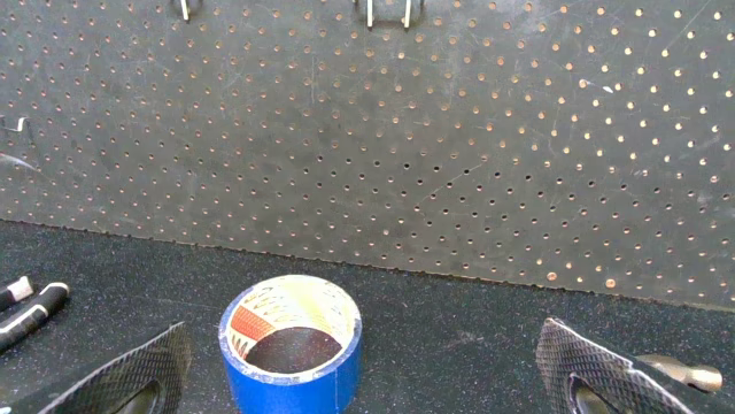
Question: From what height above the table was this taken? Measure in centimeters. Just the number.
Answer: 23.1

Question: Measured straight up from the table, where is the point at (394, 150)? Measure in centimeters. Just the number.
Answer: 12.0

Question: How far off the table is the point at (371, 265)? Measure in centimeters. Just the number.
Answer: 0.0

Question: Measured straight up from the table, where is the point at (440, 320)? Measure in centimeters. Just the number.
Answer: 0.0

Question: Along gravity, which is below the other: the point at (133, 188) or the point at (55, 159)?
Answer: point at (133, 188)

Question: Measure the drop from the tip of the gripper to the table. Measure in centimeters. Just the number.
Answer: 15.7

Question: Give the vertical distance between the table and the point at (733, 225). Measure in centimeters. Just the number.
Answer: 8.1

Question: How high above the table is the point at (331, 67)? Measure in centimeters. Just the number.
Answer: 18.5

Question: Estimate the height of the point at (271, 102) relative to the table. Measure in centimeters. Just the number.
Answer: 15.4

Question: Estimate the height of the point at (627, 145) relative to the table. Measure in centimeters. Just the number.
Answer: 14.0

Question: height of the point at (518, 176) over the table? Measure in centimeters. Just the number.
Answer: 10.7

